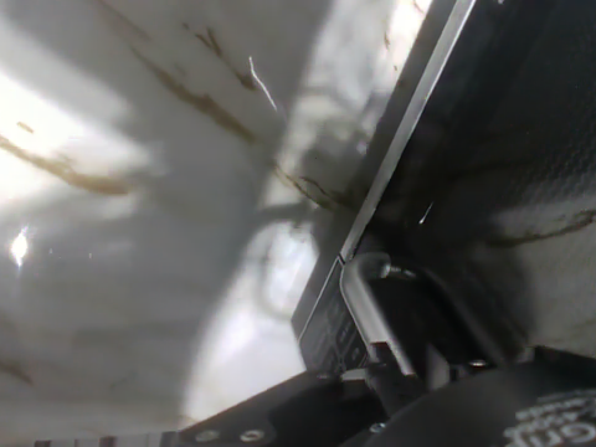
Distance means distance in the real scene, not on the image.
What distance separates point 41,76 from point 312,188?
0.159m

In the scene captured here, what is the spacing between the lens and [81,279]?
351mm

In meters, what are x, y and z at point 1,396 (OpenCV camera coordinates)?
(-0.202, 0.119, 0.392)

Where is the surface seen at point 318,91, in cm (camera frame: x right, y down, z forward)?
(1.1, -7.4, 31.3)

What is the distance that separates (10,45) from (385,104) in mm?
195

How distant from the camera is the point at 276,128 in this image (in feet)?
1.053

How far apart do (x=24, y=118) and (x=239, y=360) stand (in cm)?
23.0

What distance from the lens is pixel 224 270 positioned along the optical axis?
0.373m

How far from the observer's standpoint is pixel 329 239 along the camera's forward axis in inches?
14.90

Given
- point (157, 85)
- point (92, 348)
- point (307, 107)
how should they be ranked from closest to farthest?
1. point (157, 85)
2. point (307, 107)
3. point (92, 348)

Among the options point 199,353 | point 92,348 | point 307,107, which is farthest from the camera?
point 199,353

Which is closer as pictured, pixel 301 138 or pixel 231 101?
pixel 231 101

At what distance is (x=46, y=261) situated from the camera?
338 mm

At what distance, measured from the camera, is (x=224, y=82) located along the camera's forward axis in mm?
298

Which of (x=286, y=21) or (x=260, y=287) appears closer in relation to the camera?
(x=286, y=21)

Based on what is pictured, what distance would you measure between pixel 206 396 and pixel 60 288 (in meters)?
0.152

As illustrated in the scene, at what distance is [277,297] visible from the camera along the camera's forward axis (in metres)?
0.398

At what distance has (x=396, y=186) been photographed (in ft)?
1.010

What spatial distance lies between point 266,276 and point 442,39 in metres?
0.191

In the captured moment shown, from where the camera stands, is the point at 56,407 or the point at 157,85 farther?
the point at 56,407

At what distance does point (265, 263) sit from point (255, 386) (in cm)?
12.6

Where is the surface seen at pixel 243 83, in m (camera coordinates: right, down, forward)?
(-0.029, -0.075, 0.301)

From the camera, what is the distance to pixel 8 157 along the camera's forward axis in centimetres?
29.6
